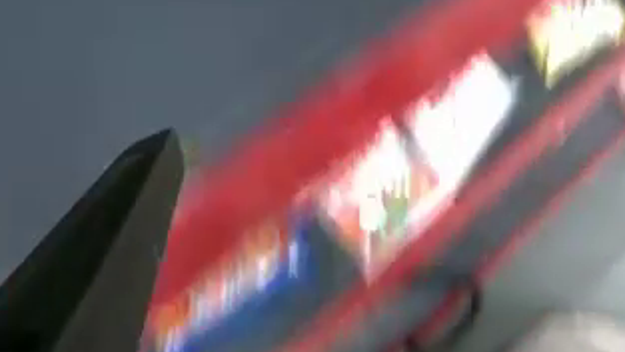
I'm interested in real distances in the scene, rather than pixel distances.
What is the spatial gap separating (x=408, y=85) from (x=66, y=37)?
140mm

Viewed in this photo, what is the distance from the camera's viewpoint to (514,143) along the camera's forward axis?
71.6 centimetres

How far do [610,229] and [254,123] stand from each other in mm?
1121

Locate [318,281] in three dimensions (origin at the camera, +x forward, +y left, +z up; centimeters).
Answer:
(65.2, -0.8, -10.4)

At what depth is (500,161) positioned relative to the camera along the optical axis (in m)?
0.714

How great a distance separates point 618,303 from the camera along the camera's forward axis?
115.1 cm

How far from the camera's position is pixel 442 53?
0.927ft

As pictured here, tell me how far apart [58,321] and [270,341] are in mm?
569

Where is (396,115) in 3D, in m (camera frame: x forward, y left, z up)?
(0.284, -0.037, 0.026)

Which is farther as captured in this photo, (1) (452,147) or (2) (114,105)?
(1) (452,147)

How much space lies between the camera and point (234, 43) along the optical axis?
0.271 metres

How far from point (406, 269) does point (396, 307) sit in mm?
404

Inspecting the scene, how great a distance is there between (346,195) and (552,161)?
0.626 m

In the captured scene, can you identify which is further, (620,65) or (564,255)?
(564,255)

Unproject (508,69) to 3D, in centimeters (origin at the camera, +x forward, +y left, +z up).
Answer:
(74.0, -22.7, 12.3)

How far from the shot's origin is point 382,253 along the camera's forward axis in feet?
2.179

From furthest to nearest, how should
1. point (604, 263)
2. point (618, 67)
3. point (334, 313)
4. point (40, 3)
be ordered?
1. point (604, 263)
2. point (618, 67)
3. point (334, 313)
4. point (40, 3)

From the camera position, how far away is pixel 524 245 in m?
1.179

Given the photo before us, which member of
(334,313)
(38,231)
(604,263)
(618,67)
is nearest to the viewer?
(38,231)

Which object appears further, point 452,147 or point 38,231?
point 452,147

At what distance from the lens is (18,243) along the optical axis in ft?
0.793

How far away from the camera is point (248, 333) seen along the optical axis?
0.634 m

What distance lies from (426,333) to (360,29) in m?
0.908
